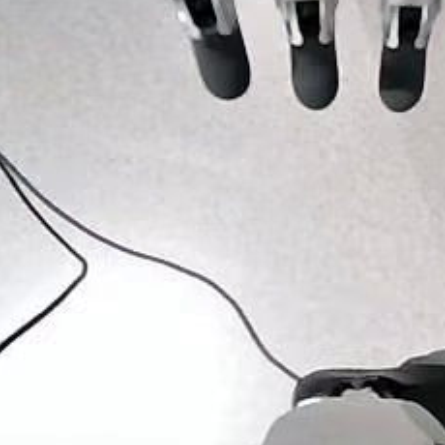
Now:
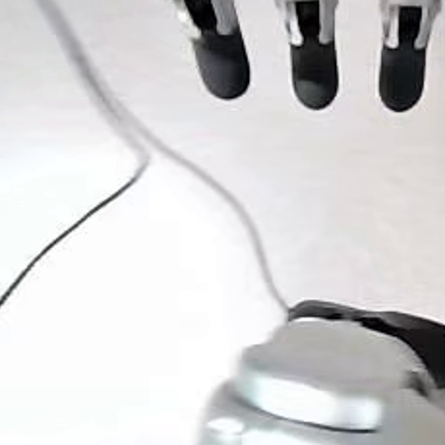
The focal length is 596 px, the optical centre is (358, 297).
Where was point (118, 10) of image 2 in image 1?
[50, 122]
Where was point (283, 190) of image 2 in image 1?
[258, 263]
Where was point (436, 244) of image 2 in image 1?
[433, 280]
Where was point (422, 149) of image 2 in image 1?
[394, 184]
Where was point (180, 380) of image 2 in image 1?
out of view
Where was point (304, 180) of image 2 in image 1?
[278, 247]
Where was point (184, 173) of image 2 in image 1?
[152, 271]
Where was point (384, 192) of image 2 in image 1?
[364, 239]
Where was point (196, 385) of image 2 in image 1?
out of view
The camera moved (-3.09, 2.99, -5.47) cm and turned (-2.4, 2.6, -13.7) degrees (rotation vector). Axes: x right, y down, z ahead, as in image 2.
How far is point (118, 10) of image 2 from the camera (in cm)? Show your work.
In image 1: (50, 122)
Lens distortion: too large to triangulate
Estimated depth: about 64.8 cm
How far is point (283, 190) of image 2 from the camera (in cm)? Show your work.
In image 1: (258, 263)
Lens distortion: small
With the camera's turn undone = (258, 263) rotated by (2.4, -2.6, 13.7) degrees = (244, 211)
Shift in x = 244 - 283 = -39 px
Pixels from centre = 244 - 358 = -114 px
Depth = (focal length * move right - pixels from centre * move ahead) / shift = (596 * (-3.09) - (-114) * (-5.47)) / (-39) = (-1841.64 - 623.58) / (-39) = -2465.22 / (-39) = 63.2 cm
